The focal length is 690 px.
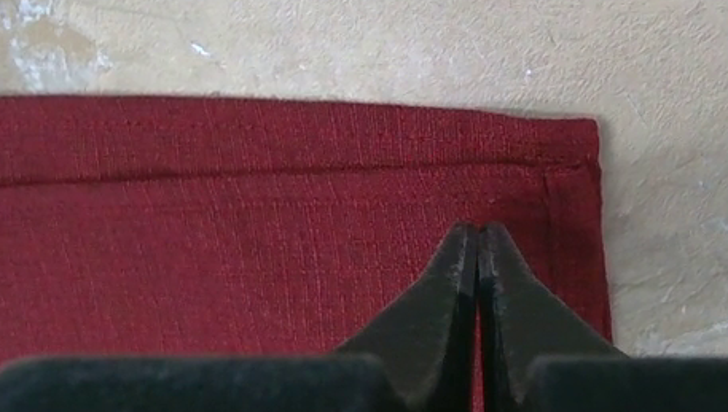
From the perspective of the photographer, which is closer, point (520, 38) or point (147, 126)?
point (520, 38)

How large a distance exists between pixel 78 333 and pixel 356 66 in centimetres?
12.0

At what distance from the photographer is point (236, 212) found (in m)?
0.188

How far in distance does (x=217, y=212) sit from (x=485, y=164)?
7.4 centimetres

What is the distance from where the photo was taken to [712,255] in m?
0.142

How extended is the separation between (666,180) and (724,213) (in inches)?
0.56

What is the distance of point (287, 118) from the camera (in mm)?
174

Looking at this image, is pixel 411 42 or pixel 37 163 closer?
pixel 411 42

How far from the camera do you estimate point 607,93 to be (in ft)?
0.466

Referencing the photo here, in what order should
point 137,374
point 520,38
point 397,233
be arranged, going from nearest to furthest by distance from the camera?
point 137,374
point 520,38
point 397,233

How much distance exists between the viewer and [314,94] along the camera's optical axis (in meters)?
0.170

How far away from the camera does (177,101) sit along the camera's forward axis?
0.185 metres

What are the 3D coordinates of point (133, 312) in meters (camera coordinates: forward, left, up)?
(0.210, 0.063, -0.030)

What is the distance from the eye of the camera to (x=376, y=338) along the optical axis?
0.088m

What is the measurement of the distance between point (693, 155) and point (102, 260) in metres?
0.161

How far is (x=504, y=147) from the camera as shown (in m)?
0.154

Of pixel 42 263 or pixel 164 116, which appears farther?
pixel 42 263

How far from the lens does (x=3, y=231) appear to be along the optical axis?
221 millimetres

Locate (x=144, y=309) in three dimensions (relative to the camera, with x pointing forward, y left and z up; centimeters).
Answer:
(20.8, 6.0, -2.9)

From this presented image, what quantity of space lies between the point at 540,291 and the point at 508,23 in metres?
0.071

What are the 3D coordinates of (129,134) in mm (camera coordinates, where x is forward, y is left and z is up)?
(194, 60, 19)

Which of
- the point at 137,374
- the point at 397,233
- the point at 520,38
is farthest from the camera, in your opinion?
the point at 397,233

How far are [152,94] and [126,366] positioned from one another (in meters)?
0.160
